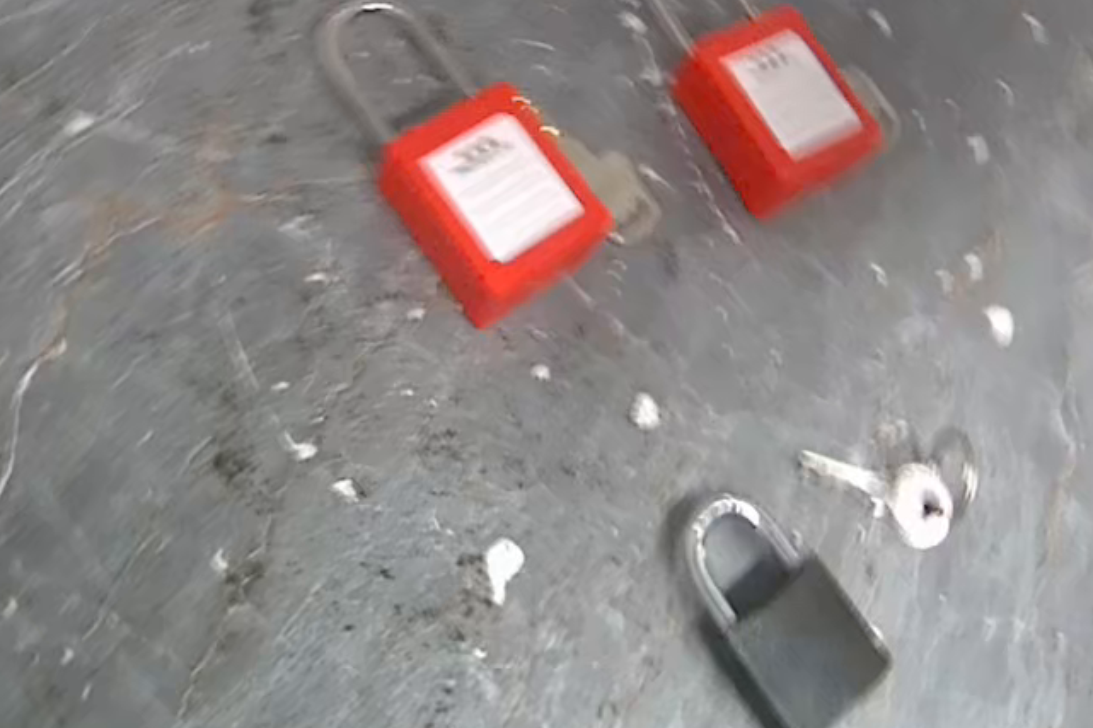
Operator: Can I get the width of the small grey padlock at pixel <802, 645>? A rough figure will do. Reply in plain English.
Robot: Roughly 0.03 meters.
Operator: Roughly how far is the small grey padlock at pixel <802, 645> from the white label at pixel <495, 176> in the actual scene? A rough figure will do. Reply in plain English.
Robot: It comes to 0.12 meters.
